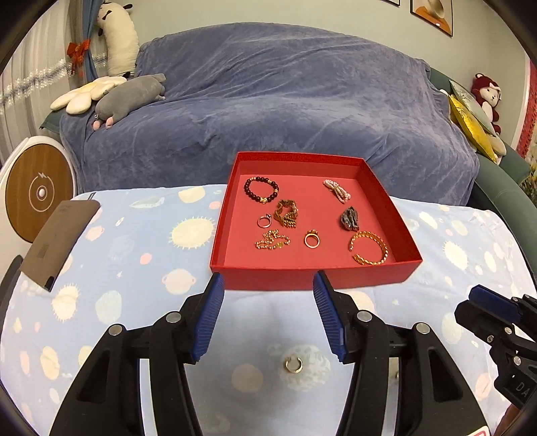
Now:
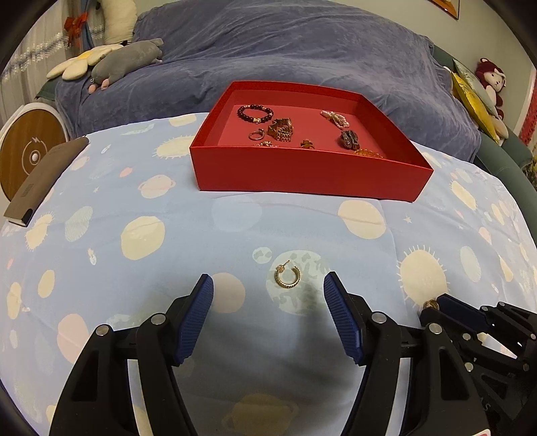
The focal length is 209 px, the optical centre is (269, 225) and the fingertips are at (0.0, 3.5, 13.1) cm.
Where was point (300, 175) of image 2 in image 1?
[304, 283]
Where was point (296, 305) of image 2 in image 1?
[299, 384]
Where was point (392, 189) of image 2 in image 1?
[384, 279]
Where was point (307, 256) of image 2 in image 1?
[309, 349]
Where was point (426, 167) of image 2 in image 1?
[416, 259]
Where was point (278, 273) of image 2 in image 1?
[286, 363]
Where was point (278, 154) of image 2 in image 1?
[286, 273]
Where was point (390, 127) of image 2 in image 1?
[389, 204]
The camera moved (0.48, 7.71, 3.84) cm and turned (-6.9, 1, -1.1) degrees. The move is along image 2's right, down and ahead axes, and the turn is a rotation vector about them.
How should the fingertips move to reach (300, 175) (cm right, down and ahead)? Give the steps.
In image 1: (304, 283)
Lens distortion: small
Without the rotation = (304, 283) rotated by (6.9, -1, 1.1) degrees = (299, 257)
Shift in y = 257 - 175 = 82 px
Pixels from centre = 257 - 225 = 32 px
Depth = (focal length · move down - pixels from centre · move ahead) / shift = (209 · 7.71 - 32 · 3.84) / 82 = (1611.39 - 122.88) / 82 = 1488.51 / 82 = 18.2 cm
Right of the camera = (x - centre x) · depth / focal length = (300 - 269) · 18.2 / 209 = 2.7 cm
Down from the camera = (y - centre y) · depth / focal length = (175 - 225) · 18.2 / 209 = -4.4 cm
Offset = (right, down, depth) - fingertips = (2.7, -4.4, 18.2) - (0.0, 3.5, 13.1) = (2.7, -7.9, 5.1) cm
Would closing now pinch that exact spot? no
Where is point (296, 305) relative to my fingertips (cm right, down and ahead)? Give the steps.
In image 1: (299, 384)
Lens distortion: too large to triangulate
Estimated depth ≈ 13.1 cm
Right of the camera ≈ 1.8 cm
Down from the camera ≈ 5.3 cm
Offset = (right, down, depth) - fingertips = (1.8, 5.3, 13.1) - (0.0, 3.5, 13.1) = (1.8, 1.8, 0.0) cm
Would closing now pinch that exact spot? maybe
